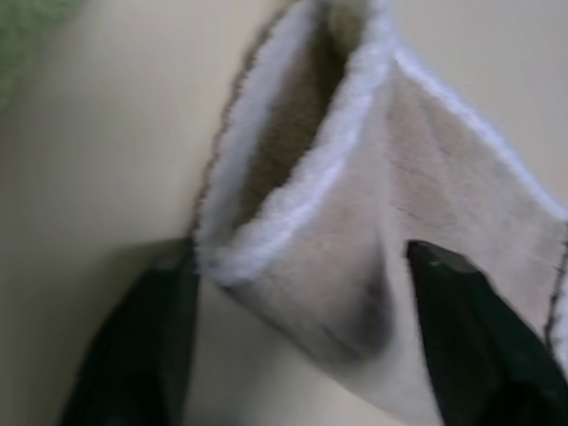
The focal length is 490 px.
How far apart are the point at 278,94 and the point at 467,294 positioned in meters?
0.075

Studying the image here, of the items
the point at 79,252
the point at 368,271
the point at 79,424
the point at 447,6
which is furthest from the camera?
the point at 447,6

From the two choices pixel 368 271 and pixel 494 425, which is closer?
pixel 494 425

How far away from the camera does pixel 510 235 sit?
20.7 cm

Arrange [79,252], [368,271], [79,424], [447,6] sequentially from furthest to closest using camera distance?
1. [447,6]
2. [368,271]
3. [79,252]
4. [79,424]

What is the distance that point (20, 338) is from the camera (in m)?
0.099

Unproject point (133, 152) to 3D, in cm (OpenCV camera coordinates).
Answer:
(-3.7, -1.5, 11.8)

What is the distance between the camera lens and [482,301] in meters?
0.098

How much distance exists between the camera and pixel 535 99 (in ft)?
0.807

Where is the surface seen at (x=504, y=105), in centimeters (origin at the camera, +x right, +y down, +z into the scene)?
(10.2, -5.0, 22.8)

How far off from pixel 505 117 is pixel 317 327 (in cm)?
14.9

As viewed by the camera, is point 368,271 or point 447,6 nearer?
point 368,271

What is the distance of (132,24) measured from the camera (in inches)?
4.74

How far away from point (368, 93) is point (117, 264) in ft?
0.243

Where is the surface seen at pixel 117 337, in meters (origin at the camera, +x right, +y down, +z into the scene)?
(-0.028, 0.021, 0.082)

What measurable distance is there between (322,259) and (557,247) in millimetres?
140

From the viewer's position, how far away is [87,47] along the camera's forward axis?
113 mm

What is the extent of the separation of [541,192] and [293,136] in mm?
136

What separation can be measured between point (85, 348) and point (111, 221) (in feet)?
0.095

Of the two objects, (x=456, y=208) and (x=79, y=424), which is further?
(x=456, y=208)

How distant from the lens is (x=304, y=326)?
0.135 metres

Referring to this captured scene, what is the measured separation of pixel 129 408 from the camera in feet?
0.247

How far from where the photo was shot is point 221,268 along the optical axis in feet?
0.383
